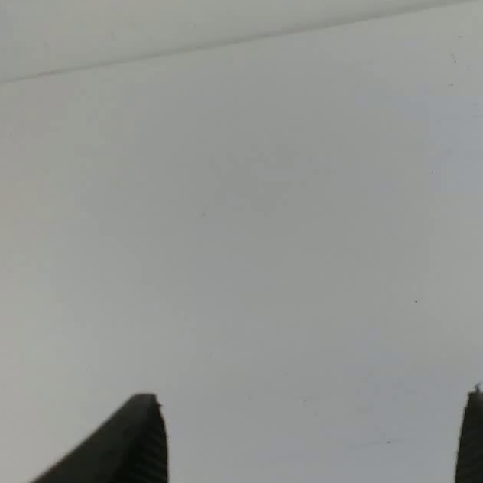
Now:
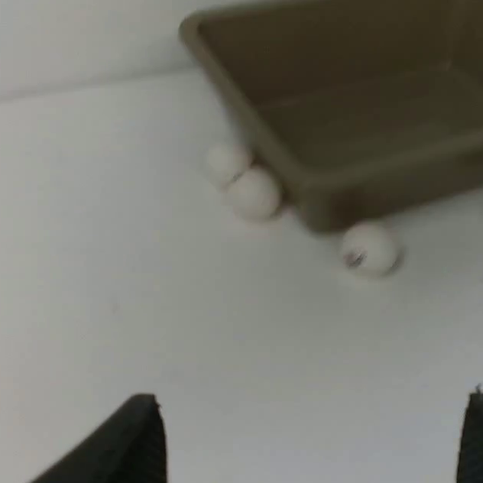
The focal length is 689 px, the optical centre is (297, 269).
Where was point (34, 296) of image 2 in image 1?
[370, 224]
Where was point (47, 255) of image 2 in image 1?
[388, 185]
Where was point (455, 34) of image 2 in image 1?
out of view
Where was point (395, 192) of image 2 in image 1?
out of view
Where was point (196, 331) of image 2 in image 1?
out of view
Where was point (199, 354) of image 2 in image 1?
out of view
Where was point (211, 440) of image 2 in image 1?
out of view
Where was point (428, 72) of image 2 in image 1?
out of view
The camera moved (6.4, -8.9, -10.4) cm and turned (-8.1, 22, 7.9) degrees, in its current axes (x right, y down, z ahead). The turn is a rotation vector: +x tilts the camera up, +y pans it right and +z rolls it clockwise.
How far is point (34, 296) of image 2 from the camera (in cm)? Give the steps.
In image 1: (370, 224)
Lens distortion: small
Without the rotation = (370, 224) rotated by (8.1, -22, -7.9) degrees = (85, 129)
Shift in y = 129 - 296 = -167 px
Pixels from centre = 129 - 269 = -140 px
Depth = (focal length * move down - pixels from centre * move ahead) / shift = (689 * (-8.9) - (-140) * (-10.4)) / (-167) = (-6132.1 - 1456) / (-167) = -7588.1 / (-167) = 45.4 cm
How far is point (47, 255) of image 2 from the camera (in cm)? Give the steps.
In image 1: (388, 185)
Lens distortion: small
Without the rotation = (388, 185) rotated by (8.1, -22, -7.9) degrees = (98, 86)
Shift in y = 86 - 255 = -169 px
Pixels from centre = 86 - 269 = -183 px
Depth = (focal length * move down - pixels from centre * move ahead) / shift = (689 * (-8.9) - (-183) * (-10.4)) / (-169) = (-6132.1 - 1903.2) / (-169) = -8035.3 / (-169) = 47.5 cm
